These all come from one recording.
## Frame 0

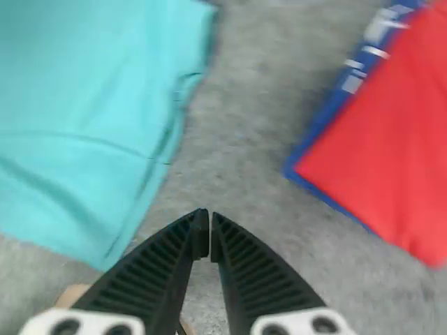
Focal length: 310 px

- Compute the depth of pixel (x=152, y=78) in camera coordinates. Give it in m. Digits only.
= 0.238
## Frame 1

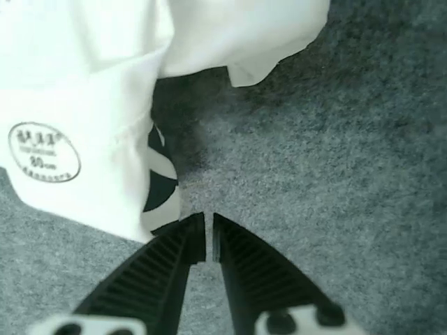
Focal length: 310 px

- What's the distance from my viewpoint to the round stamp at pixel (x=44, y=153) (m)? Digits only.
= 0.107
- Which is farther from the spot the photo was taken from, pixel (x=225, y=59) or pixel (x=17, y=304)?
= pixel (x=17, y=304)
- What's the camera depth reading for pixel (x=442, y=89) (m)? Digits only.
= 0.170
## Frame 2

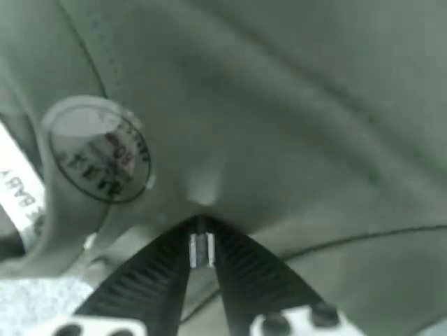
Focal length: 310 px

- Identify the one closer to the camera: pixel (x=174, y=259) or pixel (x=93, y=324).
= pixel (x=93, y=324)
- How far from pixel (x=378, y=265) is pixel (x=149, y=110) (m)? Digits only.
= 0.108
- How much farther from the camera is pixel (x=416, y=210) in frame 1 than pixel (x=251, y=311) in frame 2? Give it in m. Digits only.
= 0.116
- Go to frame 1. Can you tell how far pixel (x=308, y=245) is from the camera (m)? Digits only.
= 0.207
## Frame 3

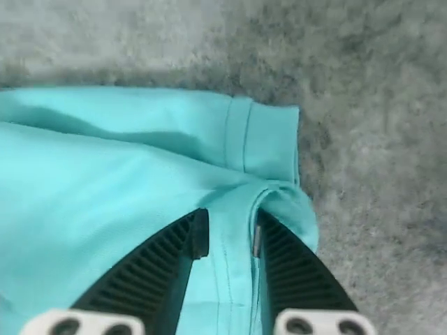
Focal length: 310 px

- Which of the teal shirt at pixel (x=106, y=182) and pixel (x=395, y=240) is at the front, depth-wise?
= teal shirt at pixel (x=106, y=182)
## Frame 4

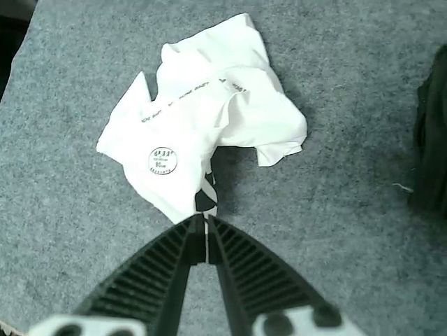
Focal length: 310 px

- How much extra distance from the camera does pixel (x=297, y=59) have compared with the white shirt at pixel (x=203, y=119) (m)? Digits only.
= 0.058
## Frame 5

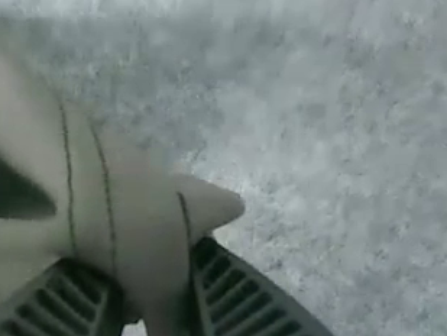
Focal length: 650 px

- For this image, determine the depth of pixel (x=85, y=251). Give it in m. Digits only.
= 0.120
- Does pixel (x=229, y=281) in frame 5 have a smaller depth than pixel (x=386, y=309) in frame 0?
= yep
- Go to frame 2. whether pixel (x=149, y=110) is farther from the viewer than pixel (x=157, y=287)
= yep
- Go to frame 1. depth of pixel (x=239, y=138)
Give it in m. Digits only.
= 0.179
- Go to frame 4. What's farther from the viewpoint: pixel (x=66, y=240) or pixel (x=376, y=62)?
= pixel (x=66, y=240)
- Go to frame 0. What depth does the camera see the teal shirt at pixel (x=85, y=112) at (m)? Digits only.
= 0.238
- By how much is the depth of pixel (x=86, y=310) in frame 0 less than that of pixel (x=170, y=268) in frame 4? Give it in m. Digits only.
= 0.022
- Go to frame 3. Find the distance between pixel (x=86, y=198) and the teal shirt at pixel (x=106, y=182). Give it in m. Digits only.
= 0.013
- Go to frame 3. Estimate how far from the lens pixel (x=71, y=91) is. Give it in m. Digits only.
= 0.129
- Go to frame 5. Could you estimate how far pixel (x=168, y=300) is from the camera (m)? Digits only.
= 0.125
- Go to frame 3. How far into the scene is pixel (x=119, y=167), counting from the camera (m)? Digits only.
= 0.133
